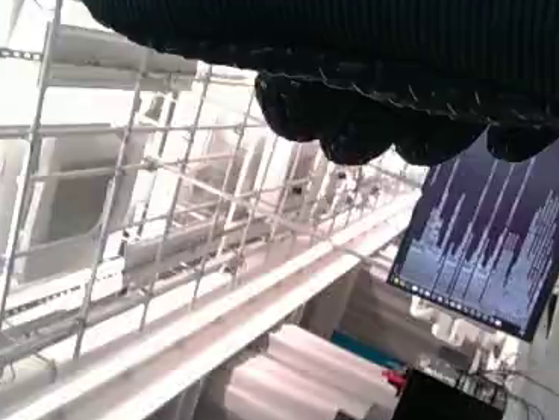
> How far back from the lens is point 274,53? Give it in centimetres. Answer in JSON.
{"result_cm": 7.4}
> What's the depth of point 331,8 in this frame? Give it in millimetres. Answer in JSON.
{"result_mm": 65}
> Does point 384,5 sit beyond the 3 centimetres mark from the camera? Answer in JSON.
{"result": true}
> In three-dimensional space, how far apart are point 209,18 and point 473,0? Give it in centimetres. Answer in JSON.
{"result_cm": 3.2}
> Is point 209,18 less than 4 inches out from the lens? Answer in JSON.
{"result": true}
